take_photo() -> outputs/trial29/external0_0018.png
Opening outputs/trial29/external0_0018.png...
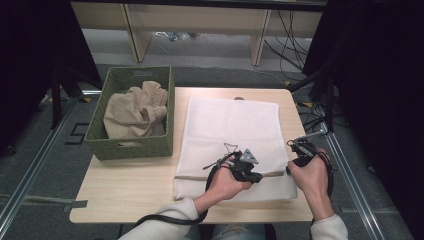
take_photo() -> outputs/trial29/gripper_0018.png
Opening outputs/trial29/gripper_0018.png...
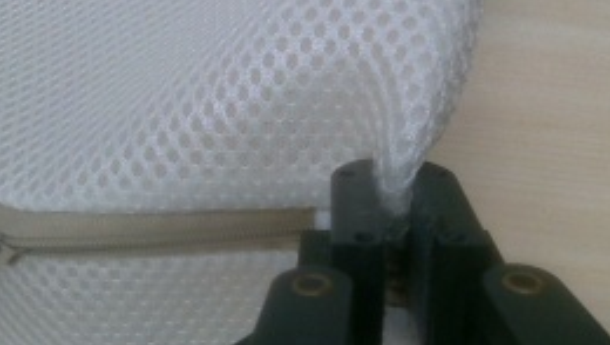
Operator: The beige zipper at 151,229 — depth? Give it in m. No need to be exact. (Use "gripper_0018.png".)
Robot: ~0.11 meters.
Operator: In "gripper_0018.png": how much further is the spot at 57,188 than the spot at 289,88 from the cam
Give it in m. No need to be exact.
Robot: ~0.02 meters.
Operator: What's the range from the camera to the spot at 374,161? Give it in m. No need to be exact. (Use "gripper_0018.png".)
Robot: ~0.10 meters.
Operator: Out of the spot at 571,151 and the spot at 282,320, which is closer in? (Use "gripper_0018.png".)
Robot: The spot at 282,320.
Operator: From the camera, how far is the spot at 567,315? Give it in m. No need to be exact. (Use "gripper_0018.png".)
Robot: ~0.06 meters.
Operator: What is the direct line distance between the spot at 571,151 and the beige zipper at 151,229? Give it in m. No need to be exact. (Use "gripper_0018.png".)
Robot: ~0.14 meters.
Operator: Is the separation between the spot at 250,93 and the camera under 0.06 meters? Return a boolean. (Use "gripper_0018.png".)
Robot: False
